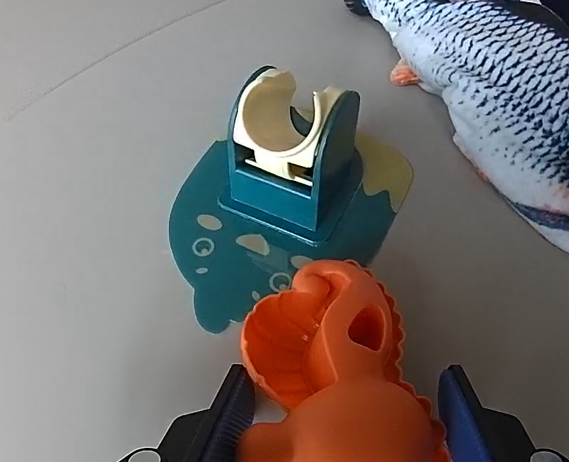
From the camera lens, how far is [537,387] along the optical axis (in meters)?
0.121

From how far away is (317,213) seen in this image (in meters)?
0.148

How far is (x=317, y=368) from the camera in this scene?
0.103 metres

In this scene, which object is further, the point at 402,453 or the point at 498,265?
the point at 498,265

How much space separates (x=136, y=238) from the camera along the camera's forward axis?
155 millimetres

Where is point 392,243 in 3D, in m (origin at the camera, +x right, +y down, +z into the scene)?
(0.038, 0.004, 0.154)

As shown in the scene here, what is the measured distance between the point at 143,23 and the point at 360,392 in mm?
241

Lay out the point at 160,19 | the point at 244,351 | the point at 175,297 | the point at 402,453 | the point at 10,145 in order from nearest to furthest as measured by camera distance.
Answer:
the point at 402,453
the point at 244,351
the point at 175,297
the point at 10,145
the point at 160,19

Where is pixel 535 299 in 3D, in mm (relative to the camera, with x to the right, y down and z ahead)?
(91, 24, 140)

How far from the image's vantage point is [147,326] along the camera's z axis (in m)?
0.135

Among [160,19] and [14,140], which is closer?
[14,140]

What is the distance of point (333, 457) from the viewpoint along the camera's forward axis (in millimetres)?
84

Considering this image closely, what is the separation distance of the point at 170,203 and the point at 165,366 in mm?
64

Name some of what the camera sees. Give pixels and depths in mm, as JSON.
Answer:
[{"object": "teal holder", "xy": [287, 169], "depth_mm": 137}, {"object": "orange crab toy", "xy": [339, 394], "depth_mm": 94}]

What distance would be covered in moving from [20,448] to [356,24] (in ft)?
0.893

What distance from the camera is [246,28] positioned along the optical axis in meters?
0.244

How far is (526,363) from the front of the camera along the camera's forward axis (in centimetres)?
12.6

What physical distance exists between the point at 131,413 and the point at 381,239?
103 millimetres
